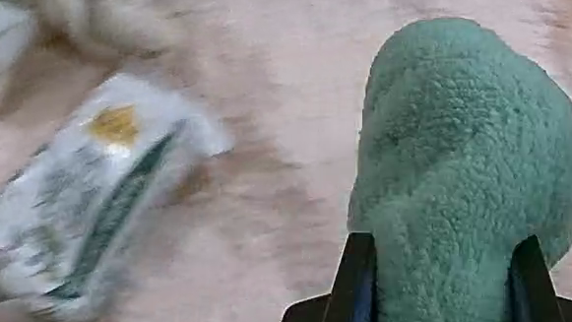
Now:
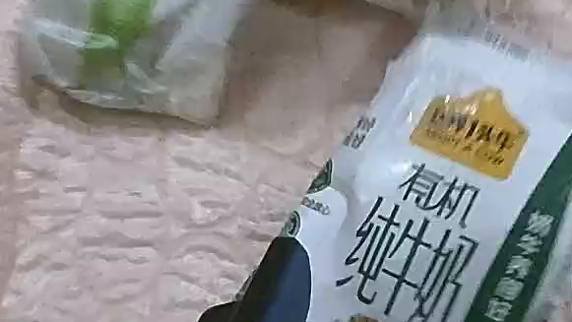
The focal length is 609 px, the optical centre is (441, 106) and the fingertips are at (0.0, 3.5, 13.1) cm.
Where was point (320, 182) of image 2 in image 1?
[39, 151]
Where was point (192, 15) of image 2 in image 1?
out of view
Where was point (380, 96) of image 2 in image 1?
[80, 106]
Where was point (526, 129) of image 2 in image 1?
[145, 128]
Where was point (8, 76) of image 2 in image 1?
out of view
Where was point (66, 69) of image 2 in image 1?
out of view
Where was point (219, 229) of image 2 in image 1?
out of view
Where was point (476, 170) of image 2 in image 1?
[112, 148]
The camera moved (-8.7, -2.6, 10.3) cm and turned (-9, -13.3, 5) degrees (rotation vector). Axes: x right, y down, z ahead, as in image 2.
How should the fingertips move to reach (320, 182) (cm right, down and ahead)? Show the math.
Same point in image 1: (39, 151)
Lens distortion: too large to triangulate
Estimated depth ≈ 15.4 cm
Right of the camera = (x - centre x) * depth / focal length = (320 - 441) * 15.4 / 609 = -3.1 cm
Down from the camera = (y - centre y) * depth / focal length = (182 - 106) * 15.4 / 609 = 1.9 cm
Offset = (right, down, depth) - fingertips = (-3.1, 1.9, 15.4) - (0.0, 3.5, 13.1) = (-3.1, -1.6, 2.3) cm
Between the fingers? no
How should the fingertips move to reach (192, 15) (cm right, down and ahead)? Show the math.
Same point in image 1: out of view, so can't triangulate
Estimated depth ≈ 17.1 cm
Right of the camera ≈ -7.5 cm
Down from the camera ≈ -2.8 cm
Offset = (right, down, depth) - fingertips = (-7.5, -2.8, 17.1) - (0.0, 3.5, 13.1) = (-7.5, -6.3, 4.0) cm
Between the fingers? no
